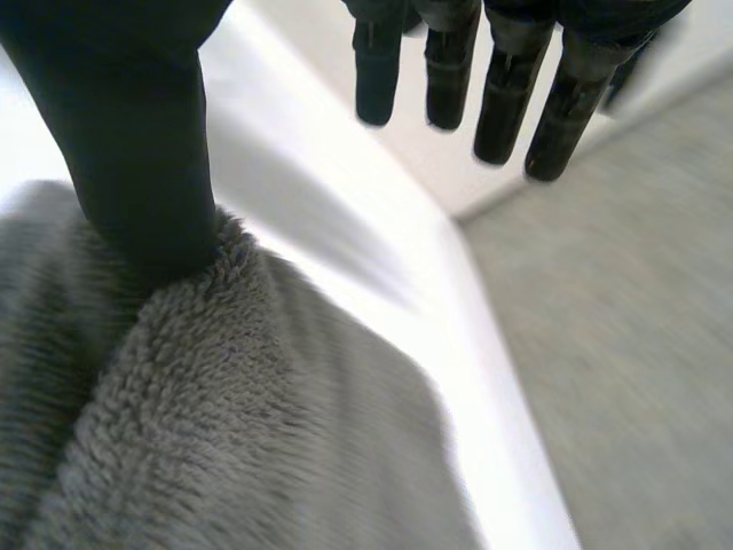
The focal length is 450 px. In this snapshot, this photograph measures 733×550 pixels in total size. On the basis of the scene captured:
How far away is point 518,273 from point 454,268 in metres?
0.145

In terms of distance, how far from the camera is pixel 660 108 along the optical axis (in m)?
0.764

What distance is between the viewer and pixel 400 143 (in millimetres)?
741

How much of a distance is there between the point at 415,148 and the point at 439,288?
276mm

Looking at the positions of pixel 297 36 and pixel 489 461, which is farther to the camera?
pixel 297 36

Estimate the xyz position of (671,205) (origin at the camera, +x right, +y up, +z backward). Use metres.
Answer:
(0.470, 0.100, -0.679)

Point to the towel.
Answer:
(230, 425)

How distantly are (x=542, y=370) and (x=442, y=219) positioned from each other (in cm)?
31.0

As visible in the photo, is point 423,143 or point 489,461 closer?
point 489,461

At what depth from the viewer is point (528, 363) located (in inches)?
27.72

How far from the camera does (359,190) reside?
21.18 inches

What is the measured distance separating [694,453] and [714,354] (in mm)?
125

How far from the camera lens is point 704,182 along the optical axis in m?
0.663

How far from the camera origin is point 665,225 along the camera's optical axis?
67.1 cm

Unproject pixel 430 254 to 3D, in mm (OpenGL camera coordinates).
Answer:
(96, 23, -645)

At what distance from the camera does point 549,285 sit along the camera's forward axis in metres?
0.741

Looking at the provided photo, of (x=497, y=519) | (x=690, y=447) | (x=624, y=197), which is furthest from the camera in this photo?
(x=624, y=197)

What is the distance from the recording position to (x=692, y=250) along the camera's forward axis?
633mm
